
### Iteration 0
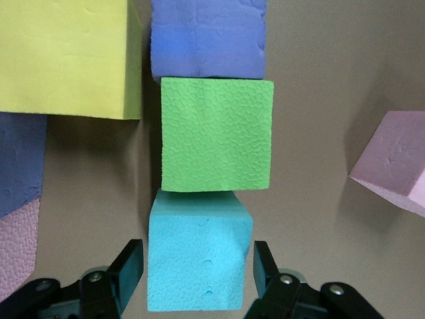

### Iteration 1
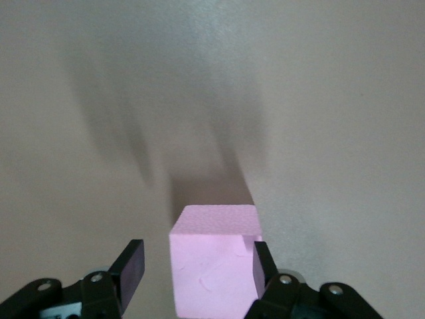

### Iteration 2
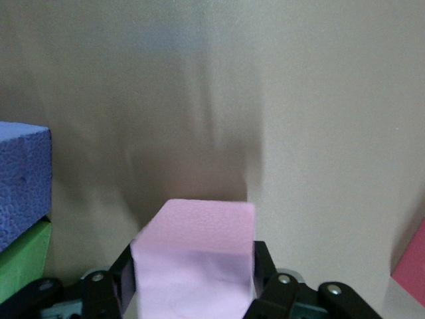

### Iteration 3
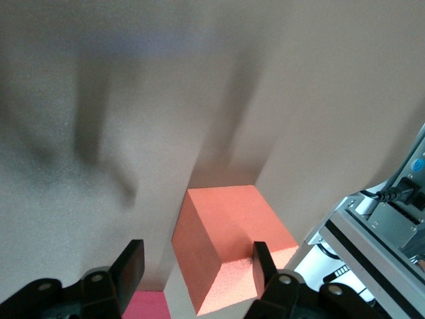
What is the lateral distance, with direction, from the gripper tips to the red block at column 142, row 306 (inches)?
Left: 2.1 in.
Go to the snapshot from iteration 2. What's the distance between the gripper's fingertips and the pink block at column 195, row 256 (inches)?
1.8 in.
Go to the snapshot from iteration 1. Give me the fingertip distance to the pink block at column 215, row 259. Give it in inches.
0.6 in.
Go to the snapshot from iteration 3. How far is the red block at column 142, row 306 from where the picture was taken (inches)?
9.0 in.
